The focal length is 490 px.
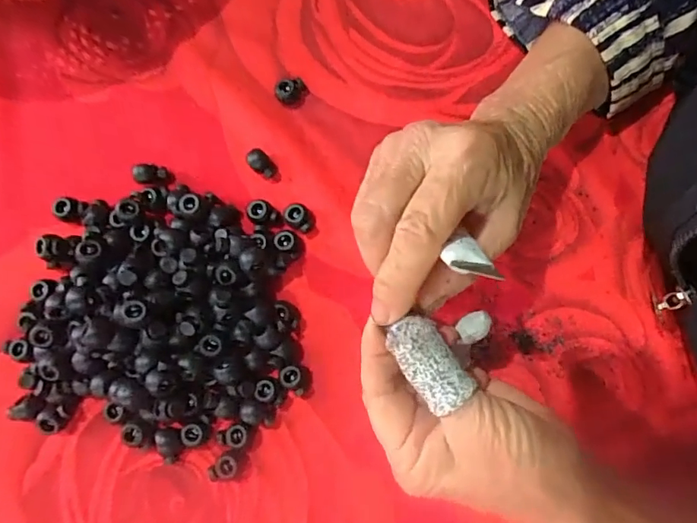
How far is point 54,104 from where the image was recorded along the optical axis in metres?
0.340

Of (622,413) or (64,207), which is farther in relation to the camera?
(64,207)

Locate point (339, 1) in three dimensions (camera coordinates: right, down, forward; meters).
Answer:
(-0.006, -0.178, 0.337)

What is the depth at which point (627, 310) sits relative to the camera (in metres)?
0.270

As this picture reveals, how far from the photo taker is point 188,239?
0.287 m

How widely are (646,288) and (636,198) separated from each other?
0.178 feet

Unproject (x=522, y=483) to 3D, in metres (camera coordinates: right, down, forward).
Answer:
(0.072, 0.092, 0.196)

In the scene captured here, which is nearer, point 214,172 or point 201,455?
point 201,455

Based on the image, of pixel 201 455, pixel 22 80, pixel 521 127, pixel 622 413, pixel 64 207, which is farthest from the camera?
pixel 22 80

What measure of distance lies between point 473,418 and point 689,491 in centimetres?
14.4

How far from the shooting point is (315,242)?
30.3cm

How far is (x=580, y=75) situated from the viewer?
24.2 centimetres

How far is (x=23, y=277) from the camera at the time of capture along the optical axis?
32.6 cm

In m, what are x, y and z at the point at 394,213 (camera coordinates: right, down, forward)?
(0.019, -0.019, 0.196)

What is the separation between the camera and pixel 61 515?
28.6 cm

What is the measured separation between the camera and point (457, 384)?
8.03 inches

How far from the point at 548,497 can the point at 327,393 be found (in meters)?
0.133

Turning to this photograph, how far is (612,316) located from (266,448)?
0.213 m

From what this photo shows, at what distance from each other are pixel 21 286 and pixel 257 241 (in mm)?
155

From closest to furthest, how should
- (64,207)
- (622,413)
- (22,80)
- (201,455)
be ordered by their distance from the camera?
(622,413) → (201,455) → (64,207) → (22,80)

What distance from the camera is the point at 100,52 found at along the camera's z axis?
1.134ft

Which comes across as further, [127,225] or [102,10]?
[102,10]

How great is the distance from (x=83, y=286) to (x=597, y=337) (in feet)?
0.953
